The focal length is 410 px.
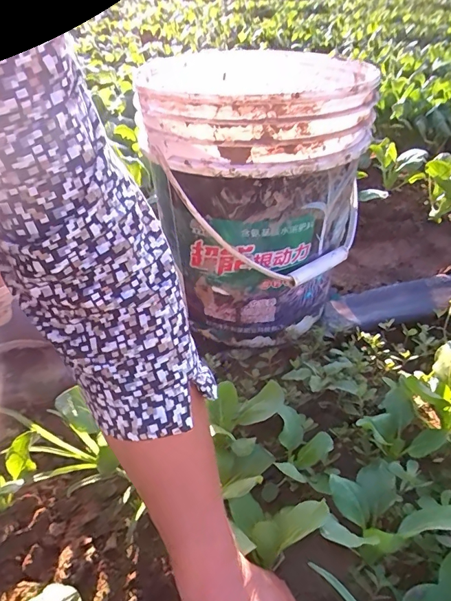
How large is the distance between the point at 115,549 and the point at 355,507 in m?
0.250

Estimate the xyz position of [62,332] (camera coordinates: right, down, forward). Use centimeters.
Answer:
(-11.2, 2.2, 28.4)

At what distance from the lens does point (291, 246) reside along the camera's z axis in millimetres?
539

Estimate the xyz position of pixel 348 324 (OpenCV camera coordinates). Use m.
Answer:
(0.199, 0.039, 0.669)

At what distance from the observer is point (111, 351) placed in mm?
275

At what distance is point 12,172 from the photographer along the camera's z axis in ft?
0.714

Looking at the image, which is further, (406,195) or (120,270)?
(406,195)

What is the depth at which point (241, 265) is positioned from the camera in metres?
0.550

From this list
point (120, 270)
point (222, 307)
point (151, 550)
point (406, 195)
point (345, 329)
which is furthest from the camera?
point (406, 195)

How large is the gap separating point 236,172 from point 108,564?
0.432 m

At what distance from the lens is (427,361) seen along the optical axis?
1.951 feet

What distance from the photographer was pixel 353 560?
1.346ft

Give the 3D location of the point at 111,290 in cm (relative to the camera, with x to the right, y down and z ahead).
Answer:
(-7.2, -0.6, 26.3)

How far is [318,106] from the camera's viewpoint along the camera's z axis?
43.0 cm

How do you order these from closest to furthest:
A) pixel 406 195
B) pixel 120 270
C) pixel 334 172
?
pixel 120 270, pixel 334 172, pixel 406 195

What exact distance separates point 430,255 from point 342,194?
1.375 ft

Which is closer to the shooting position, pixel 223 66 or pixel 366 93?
pixel 366 93

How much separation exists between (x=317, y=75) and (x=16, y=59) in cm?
53.2

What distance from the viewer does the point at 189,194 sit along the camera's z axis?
490 millimetres

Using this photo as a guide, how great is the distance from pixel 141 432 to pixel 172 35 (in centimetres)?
240.4

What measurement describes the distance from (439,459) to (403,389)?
95mm

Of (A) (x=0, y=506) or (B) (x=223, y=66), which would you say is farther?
(B) (x=223, y=66)

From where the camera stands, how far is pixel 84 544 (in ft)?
1.420
